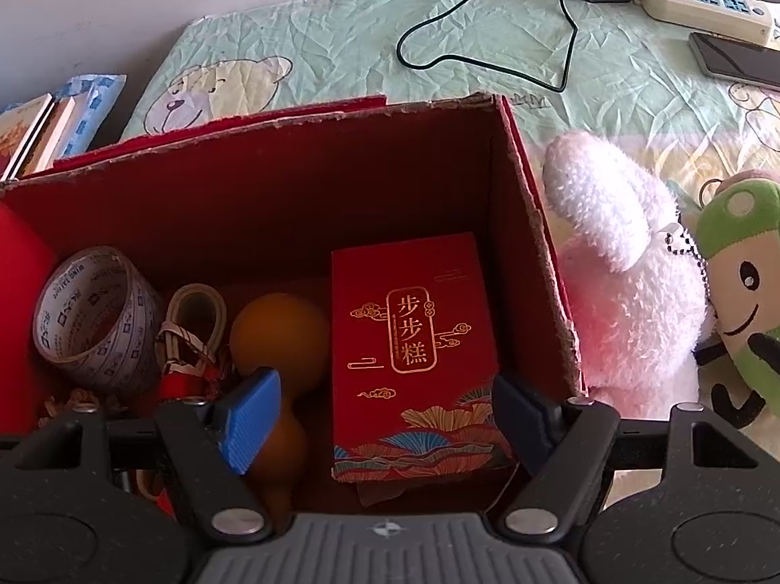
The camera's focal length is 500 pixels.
To tow the dark phone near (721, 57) toward the nearer side edge of the picture, do you pull it right?
=> yes
Scanning upward from the bottom edge of the image, which of the dark phone or the green plush toy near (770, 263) do you hit last?
=> the dark phone
If you cut the photo in half but wanted to keep the part of the big red cardboard box near (248, 205), which half would you keep, left or right?
=> left
Someone directly in front of the camera, looking back at it, wants to face the green plush toy. Should they turn right or left?
=> left
If you faced the camera, which of your ears, left or right, would be farther from the dark phone?
=> right
